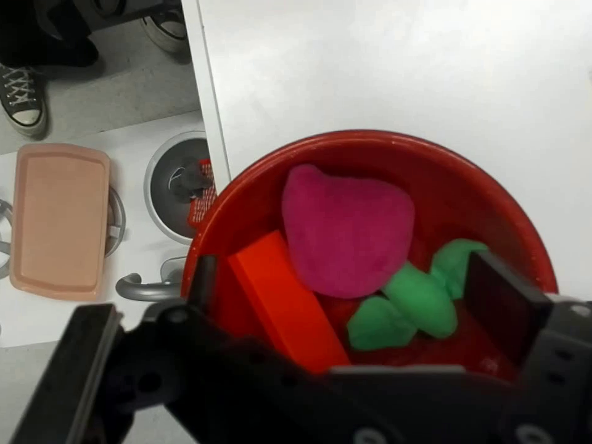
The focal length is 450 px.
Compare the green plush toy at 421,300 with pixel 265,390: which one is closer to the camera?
pixel 265,390

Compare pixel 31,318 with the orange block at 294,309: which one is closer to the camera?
the orange block at 294,309

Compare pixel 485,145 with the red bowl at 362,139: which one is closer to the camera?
the red bowl at 362,139

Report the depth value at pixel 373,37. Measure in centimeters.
24.7 cm

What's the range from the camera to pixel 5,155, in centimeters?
66.9 cm

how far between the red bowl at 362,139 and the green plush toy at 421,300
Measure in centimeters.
8.2 cm

